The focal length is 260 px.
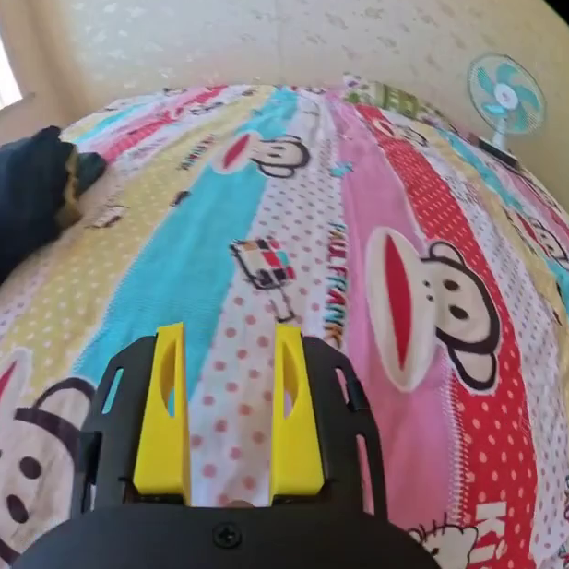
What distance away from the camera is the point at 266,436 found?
16.2 centimetres

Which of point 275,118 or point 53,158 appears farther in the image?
point 275,118

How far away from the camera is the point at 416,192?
43.5cm

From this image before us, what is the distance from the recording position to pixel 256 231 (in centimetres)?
30.7

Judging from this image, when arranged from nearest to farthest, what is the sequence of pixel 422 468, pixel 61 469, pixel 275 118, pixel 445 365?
1. pixel 61 469
2. pixel 422 468
3. pixel 445 365
4. pixel 275 118

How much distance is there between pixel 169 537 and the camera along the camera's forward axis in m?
0.031

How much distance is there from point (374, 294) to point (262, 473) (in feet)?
0.648

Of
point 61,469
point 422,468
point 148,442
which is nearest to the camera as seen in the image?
point 148,442

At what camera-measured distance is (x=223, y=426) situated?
0.161 m

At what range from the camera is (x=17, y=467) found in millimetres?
91

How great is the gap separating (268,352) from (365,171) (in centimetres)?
40.2

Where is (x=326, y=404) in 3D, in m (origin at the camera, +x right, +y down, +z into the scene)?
(0.015, 0.038, 0.079)

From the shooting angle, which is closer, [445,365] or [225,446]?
[225,446]

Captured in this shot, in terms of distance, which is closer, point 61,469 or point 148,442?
point 148,442

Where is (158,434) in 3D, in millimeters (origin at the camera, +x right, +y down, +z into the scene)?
(-34, 42, 58)

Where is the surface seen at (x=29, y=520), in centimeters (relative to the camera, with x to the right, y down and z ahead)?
(-17.8, 16.7, 6.7)

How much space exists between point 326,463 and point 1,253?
0.419 metres

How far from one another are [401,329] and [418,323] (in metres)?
0.022

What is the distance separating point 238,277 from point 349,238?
152 mm

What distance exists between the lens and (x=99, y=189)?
0.369 metres

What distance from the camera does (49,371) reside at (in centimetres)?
15.4

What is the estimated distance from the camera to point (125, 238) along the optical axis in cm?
27.7

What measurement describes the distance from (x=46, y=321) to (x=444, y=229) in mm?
533
